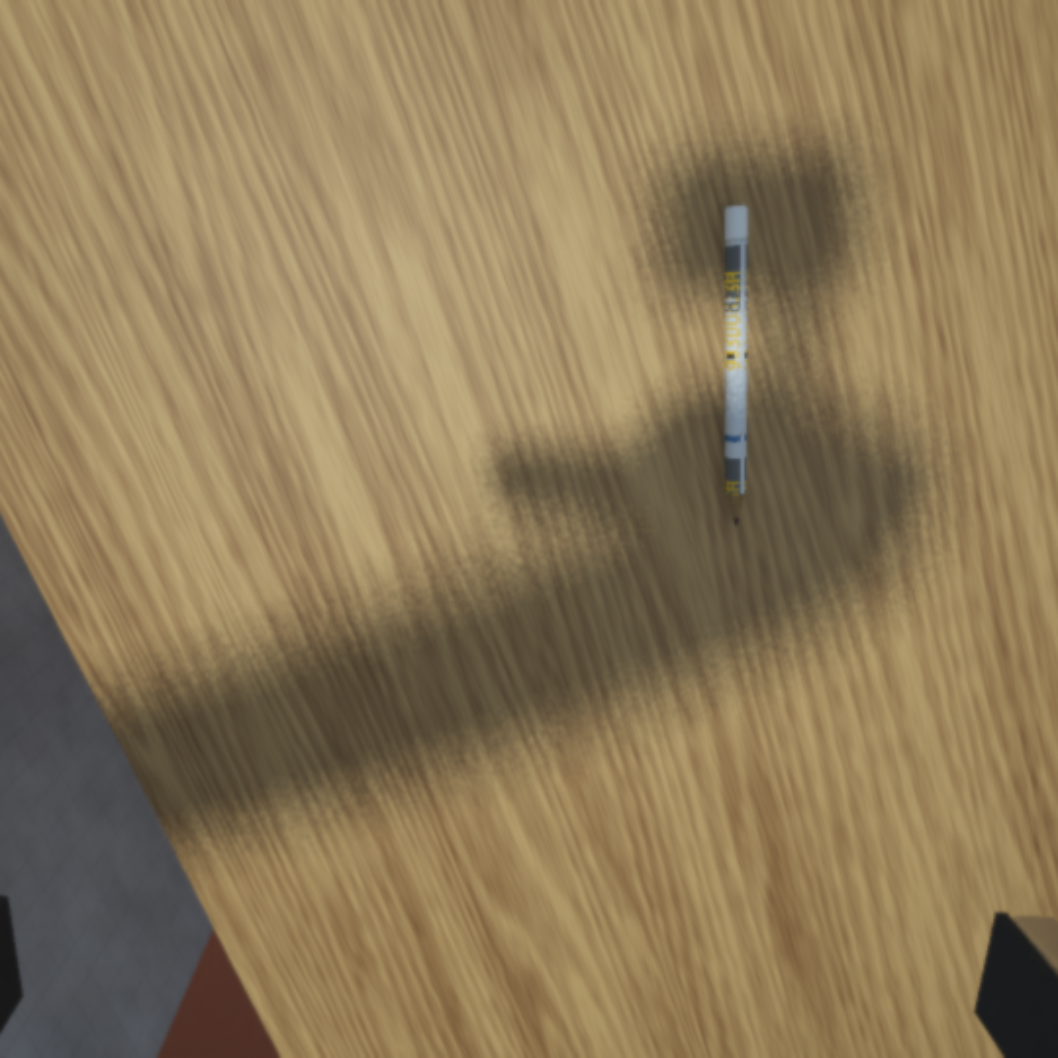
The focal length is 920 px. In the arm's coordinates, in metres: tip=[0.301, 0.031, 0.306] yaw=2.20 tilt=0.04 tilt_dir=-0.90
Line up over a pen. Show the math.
Pen: pixel (735, 355)
Spot straight below the gripper: (507, 449)
Error right in the image: about 0.083 m
Error up in the image: about 0.040 m
Image right, in the arm's axes = (cos(yaw), sin(yaw)) = (cos(2.20), sin(2.20)) = (-0.589, 0.808)
Image up, in the arm's axes = (-sin(yaw), cos(yaw)) = (-0.808, -0.589)
Move = error right * image right + error up * image up = 0.083 * (-0.589, 0.808) + 0.040 * (-0.808, -0.589) = (-0.081, 0.044) m
New position = tip + move = (0.301, 0.031) + (-0.081, 0.044) = (0.220, 0.075) m
Distance to move = sqrt((-0.081)^2 + 0.044^2) = 0.092 m
Lined up already (within 0.02 m)? 0.092 >= 0.02, so no
